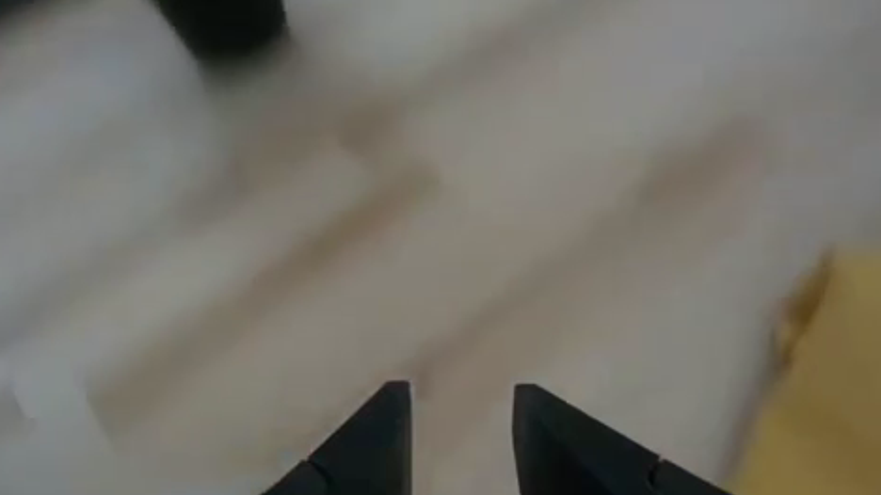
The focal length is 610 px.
Please state the horizontal and vertical adjustment that aligns the gripper's axis with the yellow cloth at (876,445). Use m. No need to be exact. Tell me briefly.
Answer: 0.15 m to the right and 0.06 m down, roughly.
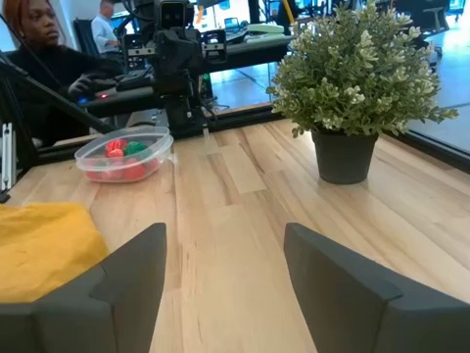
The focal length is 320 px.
Please state the horizontal and vertical adjustment that aligns the gripper's axis with the yellow cloth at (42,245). Use m. No need to be exact. Tell me briefly.
Answer: 0.19 m to the left and 0.14 m down, roughly.
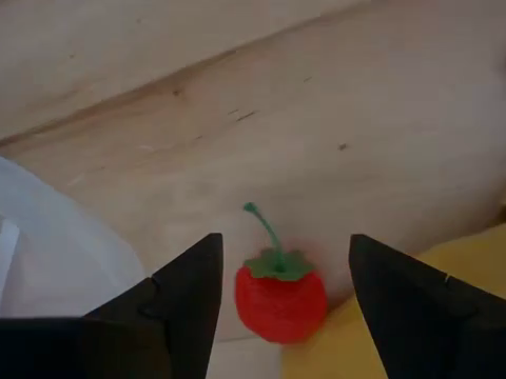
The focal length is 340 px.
Please state the horizontal and vertical adjustment that aligns the gripper's axis with the red toy fruit at (279,291). Use m. No need to be exact. Tell me briefly.
Answer: 0.00 m to the left and 0.03 m down, roughly.
